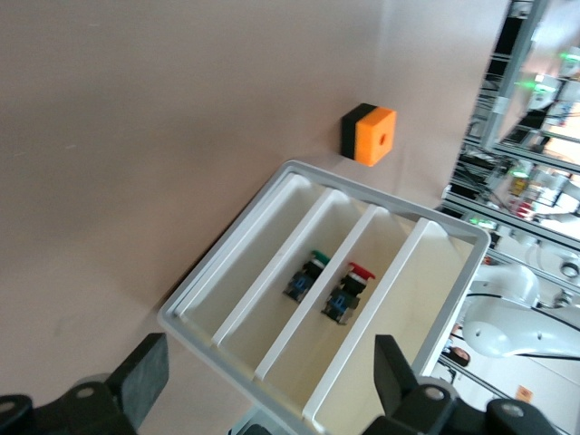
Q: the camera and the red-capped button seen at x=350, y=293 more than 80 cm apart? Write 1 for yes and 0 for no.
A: 0
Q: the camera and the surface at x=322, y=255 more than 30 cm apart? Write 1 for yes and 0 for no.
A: 1
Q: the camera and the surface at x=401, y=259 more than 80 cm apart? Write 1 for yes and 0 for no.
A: 0
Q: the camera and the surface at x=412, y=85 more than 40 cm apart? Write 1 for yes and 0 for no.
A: 1
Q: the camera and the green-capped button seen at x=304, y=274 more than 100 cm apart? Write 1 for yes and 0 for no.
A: 0
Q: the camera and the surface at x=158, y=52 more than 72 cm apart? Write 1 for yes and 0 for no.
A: 0
